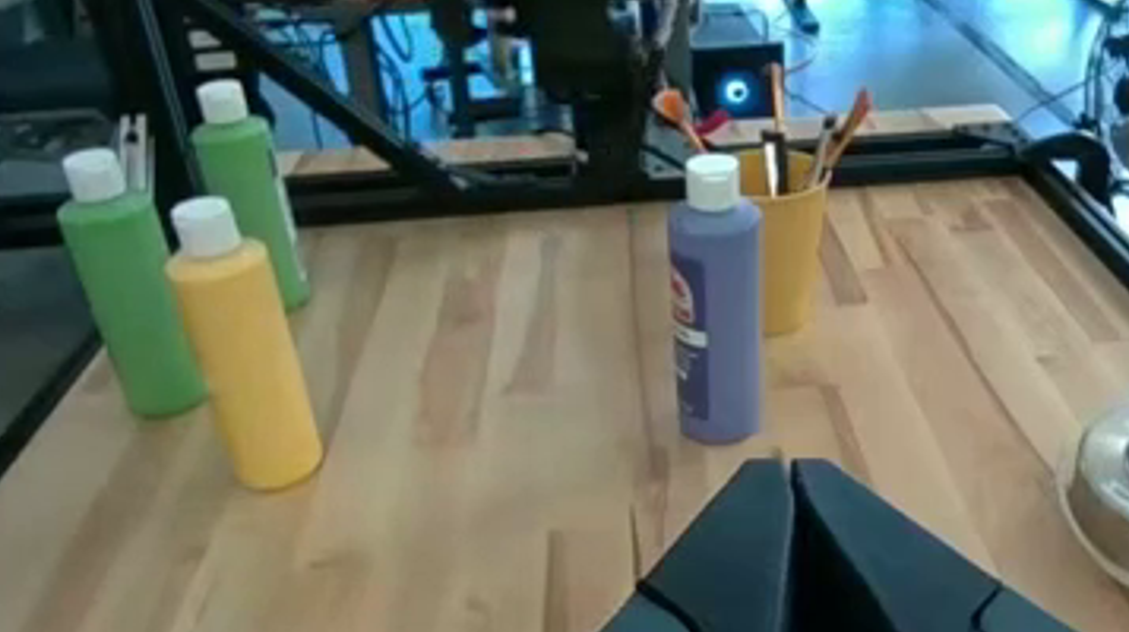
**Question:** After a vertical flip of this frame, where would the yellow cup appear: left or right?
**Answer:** Right

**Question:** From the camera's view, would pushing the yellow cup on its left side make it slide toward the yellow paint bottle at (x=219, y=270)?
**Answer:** No

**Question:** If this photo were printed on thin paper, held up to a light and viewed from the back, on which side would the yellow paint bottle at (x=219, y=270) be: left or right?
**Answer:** Right

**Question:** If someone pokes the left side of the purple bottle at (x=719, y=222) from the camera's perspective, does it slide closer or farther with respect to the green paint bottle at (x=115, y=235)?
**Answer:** Farther

